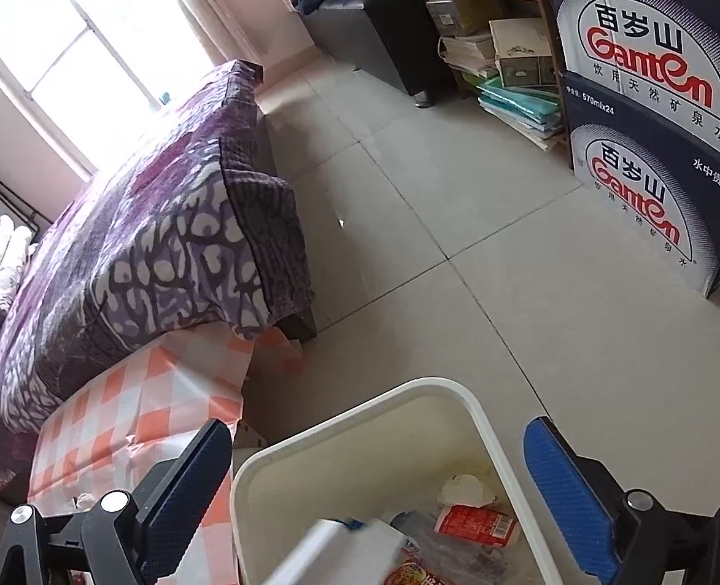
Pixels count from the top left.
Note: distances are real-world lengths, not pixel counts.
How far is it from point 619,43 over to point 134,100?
Close to 2669 millimeters.
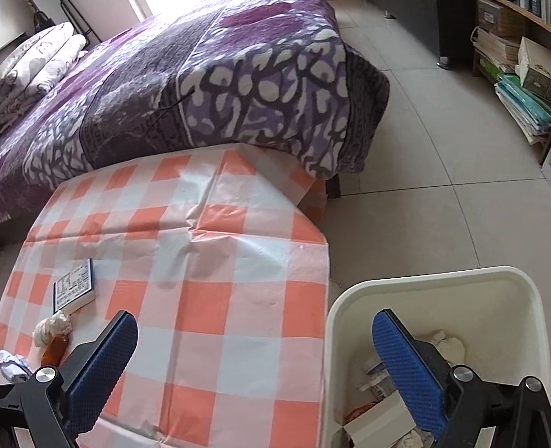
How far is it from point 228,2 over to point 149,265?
Close to 984 millimeters.
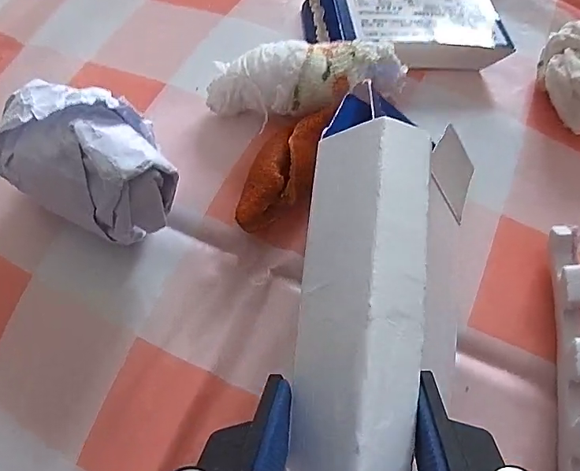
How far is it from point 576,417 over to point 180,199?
Close to 178 millimeters.
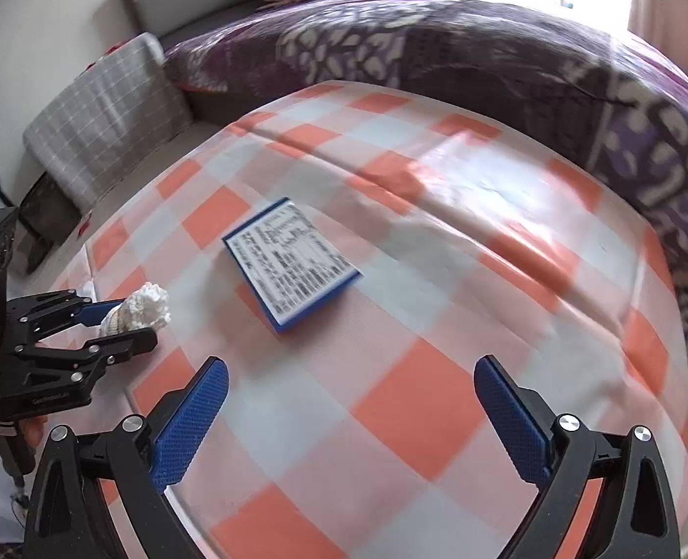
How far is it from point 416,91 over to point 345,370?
Close to 353 millimeters.
